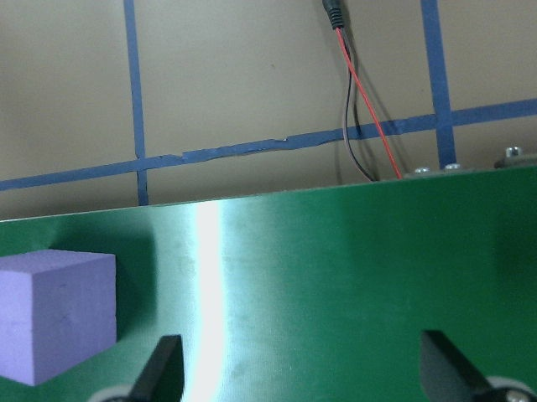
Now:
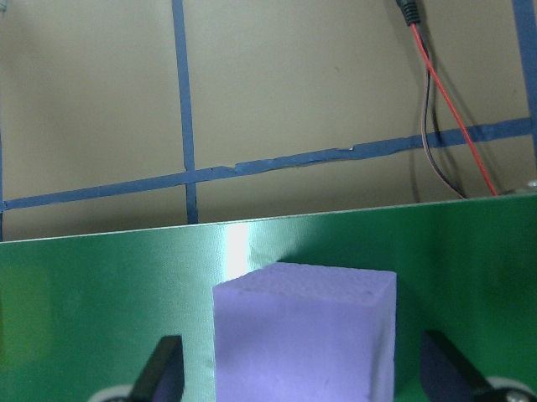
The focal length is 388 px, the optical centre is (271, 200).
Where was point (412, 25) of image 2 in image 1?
[336, 29]
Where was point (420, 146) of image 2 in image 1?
[342, 139]
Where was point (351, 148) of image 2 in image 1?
[285, 139]
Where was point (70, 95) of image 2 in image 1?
[26, 85]
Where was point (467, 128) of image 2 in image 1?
[382, 123]
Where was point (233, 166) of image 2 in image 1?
[180, 154]
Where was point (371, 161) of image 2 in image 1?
[302, 151]
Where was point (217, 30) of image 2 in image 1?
[166, 26]
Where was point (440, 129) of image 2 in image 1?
[360, 123]
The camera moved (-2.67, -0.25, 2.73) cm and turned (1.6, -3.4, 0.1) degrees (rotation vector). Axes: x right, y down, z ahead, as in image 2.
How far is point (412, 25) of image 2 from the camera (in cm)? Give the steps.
In image 1: (336, 29)
Lens distortion: small
Without the rotation = (336, 29) rotated by (-1.6, 3.4, -0.1) degrees = (359, 40)
Disparity in x = 359 - 412 = -53 px
Pixels from centre = 359 - 271 = 88 px
Depth = (focal length · move right - pixels from centre · move ahead) / disparity = (388 · (-2.67) - 88 · 2.73) / (-53) = (-1035.96 - 240.24) / (-53) = -1276.2 / (-53) = 24.1 cm
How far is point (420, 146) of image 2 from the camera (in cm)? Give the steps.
In image 1: (342, 139)
Lens distortion: small
Without the rotation = (342, 139) rotated by (-1.6, 3.4, -0.1) degrees = (366, 149)
Disparity in x = 366 - 420 = -54 px
Pixels from centre = 366 - 271 = 95 px
Depth = (focal length · move right - pixels from centre · move ahead) / disparity = (388 · (-2.67) - 95 · 2.73) / (-54) = (-1035.96 - 259.35) / (-54) = -1295.31 / (-54) = 24.0 cm
